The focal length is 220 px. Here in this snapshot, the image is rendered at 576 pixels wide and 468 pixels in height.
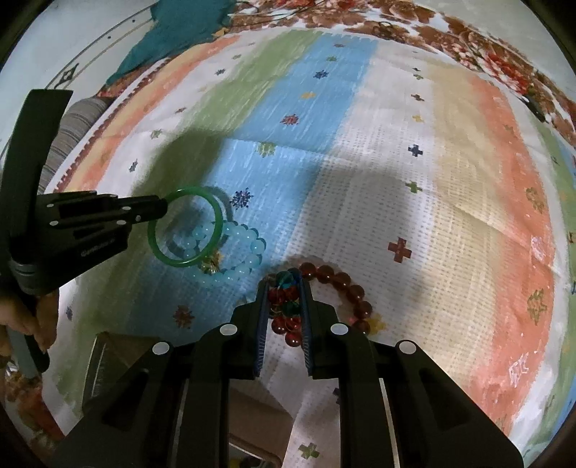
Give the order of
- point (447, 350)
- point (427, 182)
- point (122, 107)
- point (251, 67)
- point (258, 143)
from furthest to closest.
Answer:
1. point (122, 107)
2. point (251, 67)
3. point (258, 143)
4. point (427, 182)
5. point (447, 350)

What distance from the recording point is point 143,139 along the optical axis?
10.47 inches

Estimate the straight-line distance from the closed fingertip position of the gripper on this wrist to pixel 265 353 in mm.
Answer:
56

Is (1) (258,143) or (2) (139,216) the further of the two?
(1) (258,143)

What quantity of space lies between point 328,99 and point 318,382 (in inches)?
11.53

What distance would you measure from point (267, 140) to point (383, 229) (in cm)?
14.7

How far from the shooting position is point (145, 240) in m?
0.196

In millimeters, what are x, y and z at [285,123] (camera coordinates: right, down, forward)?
(-2, -125, 225)

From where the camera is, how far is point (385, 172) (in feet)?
0.593

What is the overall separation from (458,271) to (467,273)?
11 mm

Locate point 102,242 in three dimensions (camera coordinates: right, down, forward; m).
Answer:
(-0.103, 0.004, 0.091)

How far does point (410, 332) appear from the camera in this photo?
0.131m

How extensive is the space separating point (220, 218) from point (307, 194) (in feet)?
0.254

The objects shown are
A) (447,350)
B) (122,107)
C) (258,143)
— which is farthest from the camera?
(122,107)

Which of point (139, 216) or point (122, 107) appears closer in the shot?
point (139, 216)

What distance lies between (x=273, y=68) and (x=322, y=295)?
34.2cm

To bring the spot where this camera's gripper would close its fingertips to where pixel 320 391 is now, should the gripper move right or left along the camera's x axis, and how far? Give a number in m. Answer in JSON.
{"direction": "right", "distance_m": 0.022}

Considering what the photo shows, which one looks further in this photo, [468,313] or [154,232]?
[154,232]

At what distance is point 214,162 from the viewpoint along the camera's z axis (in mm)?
220

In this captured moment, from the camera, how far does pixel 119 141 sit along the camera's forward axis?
0.945 feet

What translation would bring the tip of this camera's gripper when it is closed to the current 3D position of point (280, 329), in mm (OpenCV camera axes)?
(-6, 31, 20)

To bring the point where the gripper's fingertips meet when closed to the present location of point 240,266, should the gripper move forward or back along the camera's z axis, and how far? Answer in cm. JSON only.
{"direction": "forward", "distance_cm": 4.4}

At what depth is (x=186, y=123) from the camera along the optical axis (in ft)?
0.848

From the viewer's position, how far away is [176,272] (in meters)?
0.180

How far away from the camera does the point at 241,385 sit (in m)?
0.140

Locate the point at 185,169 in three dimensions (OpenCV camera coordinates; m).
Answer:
(-0.114, -0.074, 0.223)

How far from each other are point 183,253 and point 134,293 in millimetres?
71
